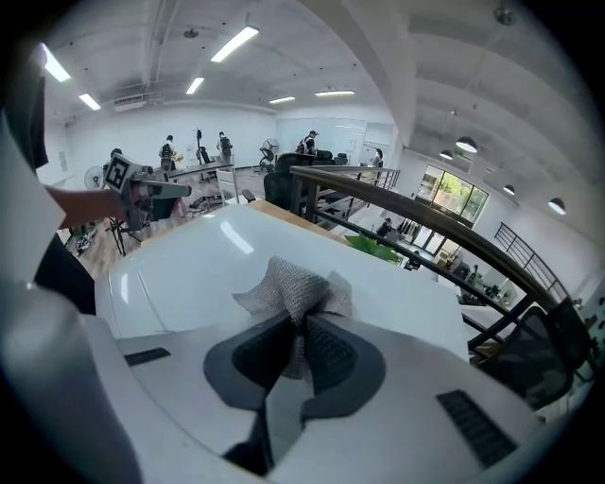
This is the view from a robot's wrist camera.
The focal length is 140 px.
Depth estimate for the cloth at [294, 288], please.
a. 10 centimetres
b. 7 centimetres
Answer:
a. 10 centimetres
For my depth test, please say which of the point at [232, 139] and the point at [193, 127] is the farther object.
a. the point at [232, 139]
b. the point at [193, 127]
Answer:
a. the point at [232, 139]
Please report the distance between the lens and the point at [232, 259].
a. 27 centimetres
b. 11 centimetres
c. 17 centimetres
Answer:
c. 17 centimetres
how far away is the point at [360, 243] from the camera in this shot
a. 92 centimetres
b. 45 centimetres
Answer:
b. 45 centimetres
